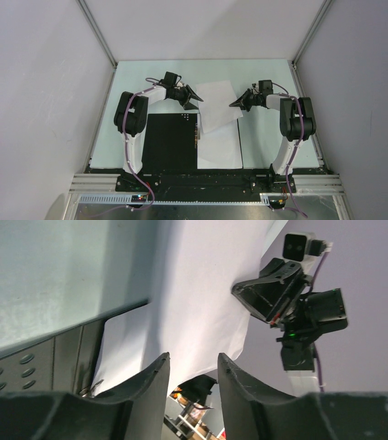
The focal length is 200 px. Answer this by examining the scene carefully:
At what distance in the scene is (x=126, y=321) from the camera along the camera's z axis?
0.597ft

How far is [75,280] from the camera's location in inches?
4.31

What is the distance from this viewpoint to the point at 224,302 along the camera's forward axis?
0.279m

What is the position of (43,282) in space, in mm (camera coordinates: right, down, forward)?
(-74, -23, 95)

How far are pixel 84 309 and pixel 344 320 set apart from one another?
389 mm

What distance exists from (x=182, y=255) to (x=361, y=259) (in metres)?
0.615

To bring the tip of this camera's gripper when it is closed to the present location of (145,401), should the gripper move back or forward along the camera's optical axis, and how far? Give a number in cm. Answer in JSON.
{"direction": "back", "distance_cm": 8.0}

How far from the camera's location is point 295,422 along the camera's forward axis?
37mm

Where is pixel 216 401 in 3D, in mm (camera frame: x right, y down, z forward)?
(61, 208, 576)

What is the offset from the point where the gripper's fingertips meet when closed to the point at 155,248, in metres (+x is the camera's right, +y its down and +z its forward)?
(-0.029, -0.081, 0.001)

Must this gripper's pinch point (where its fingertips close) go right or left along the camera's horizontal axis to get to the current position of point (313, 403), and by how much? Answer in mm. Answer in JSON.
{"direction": "right", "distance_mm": 21}

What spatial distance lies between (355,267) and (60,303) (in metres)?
0.714

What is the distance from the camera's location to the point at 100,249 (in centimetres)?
11.0

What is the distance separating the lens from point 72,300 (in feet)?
0.383

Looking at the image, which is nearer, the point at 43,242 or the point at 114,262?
the point at 43,242

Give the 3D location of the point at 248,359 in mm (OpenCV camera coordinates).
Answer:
(229, 124, 846)

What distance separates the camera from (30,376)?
130 millimetres

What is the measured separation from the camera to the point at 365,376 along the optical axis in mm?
641

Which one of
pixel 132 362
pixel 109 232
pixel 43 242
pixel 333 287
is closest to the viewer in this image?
pixel 43 242

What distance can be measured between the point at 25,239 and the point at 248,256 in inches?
9.39

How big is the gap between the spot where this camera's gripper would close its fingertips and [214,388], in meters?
0.463

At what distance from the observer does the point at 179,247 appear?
0.167m

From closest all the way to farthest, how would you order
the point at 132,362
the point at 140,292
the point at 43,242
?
the point at 43,242 → the point at 140,292 → the point at 132,362

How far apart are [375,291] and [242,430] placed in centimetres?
71.2

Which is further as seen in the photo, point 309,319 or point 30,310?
point 309,319

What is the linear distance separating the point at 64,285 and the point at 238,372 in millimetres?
103

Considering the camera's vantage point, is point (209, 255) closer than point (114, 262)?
No
